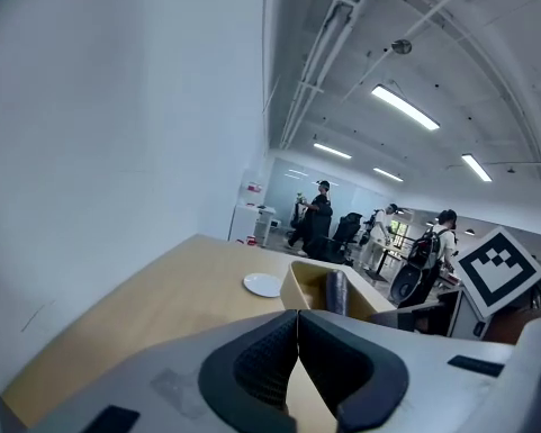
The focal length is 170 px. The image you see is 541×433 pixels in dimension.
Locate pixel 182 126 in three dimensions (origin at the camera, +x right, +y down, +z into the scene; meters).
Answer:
(-0.305, -0.309, 0.530)

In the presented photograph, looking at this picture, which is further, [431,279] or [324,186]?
[324,186]

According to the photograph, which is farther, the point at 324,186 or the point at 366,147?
the point at 366,147

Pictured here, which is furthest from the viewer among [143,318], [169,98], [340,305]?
[169,98]

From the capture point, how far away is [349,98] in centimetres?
296.0

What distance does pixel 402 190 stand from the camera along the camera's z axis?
4784 mm

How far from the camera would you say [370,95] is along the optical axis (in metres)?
2.576

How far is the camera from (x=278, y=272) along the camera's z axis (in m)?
0.711

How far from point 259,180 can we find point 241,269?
4.875 feet

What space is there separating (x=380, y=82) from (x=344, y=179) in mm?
2989

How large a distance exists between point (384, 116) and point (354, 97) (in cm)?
82.0

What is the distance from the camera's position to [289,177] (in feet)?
16.394

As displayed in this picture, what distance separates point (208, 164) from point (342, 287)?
89.0 centimetres

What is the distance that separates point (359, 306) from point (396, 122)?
14.545ft

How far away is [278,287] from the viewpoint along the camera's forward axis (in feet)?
1.897

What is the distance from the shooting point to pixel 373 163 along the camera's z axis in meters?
4.671

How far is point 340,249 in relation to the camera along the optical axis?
2.586 m

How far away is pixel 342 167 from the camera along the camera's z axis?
482.6 centimetres

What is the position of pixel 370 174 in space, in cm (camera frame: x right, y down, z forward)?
(311.1, -136.3, 475.0)

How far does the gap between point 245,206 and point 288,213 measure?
3.237 metres

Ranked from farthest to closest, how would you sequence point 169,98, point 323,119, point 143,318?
point 323,119
point 169,98
point 143,318

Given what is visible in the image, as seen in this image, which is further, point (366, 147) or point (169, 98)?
point (366, 147)

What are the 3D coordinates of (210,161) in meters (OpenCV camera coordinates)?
(-0.327, -0.301, 0.903)
